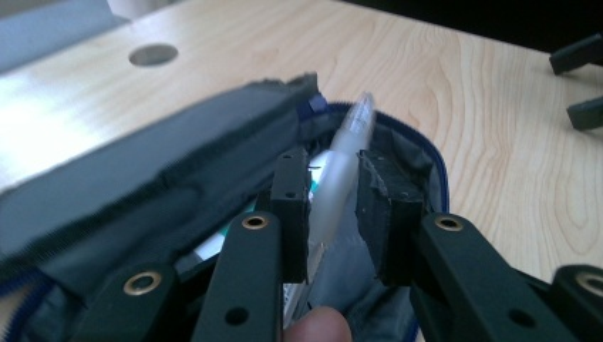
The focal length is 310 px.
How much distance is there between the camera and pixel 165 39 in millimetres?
346

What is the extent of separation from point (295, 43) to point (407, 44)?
0.429 feet

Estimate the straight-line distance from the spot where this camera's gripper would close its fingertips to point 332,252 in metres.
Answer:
0.067

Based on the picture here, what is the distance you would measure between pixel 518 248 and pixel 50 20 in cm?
232.6

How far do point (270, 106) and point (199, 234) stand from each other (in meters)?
0.085

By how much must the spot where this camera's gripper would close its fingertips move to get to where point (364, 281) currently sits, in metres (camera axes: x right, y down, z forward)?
(0.023, 0.049, 0.045)

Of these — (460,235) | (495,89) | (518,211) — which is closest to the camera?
(460,235)

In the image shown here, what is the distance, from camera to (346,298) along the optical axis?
0.503ft

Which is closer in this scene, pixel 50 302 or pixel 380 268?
pixel 380 268

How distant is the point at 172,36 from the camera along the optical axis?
351mm

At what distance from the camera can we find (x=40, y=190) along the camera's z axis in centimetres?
16.6

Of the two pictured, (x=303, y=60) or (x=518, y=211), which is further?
(x=303, y=60)

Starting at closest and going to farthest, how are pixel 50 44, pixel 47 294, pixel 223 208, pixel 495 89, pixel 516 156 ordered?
pixel 47 294
pixel 223 208
pixel 516 156
pixel 495 89
pixel 50 44

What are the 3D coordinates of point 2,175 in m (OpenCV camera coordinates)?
(-0.203, 0.003, 0.208)

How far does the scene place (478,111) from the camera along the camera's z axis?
0.277m

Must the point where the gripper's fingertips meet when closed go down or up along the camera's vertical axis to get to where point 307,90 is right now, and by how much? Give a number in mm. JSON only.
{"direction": "up", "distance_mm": 59}

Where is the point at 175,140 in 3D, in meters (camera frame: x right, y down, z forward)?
(-0.071, -0.017, 0.174)

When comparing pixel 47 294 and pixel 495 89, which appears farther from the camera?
pixel 495 89

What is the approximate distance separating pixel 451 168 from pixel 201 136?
17.7 cm

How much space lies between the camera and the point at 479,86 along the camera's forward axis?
0.305 metres

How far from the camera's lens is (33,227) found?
13.6cm

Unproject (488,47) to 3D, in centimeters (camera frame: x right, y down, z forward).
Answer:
(22.0, -14.5, 36.0)

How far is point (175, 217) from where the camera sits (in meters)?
0.163

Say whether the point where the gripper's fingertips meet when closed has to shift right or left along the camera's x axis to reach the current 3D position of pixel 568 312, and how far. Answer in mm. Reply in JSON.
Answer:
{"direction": "right", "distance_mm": 37}

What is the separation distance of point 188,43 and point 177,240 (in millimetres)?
257

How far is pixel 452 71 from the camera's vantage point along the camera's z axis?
321 mm

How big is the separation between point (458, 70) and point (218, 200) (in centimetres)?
28.6
